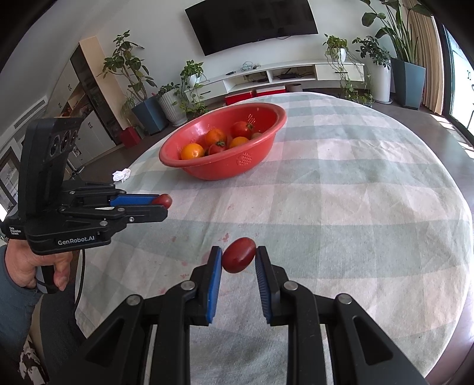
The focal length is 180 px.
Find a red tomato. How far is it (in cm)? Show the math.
Location: (239, 254)
Edge pixels: (224, 269), (253, 240)
Apparent size = sqrt((253 - 224)^2 + (269 - 240)^2) = 41 px
Physical size: about 2.8 cm
Depth = focal length * physical size / apparent size = 180 * 2.8 / 41 = 12.3 cm
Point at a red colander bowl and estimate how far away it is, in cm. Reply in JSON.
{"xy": [267, 118], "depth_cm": 26.8}
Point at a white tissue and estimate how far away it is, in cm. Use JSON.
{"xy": [122, 175], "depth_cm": 36.2}
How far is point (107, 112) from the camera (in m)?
2.253
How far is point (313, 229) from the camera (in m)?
0.160
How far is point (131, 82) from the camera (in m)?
1.836
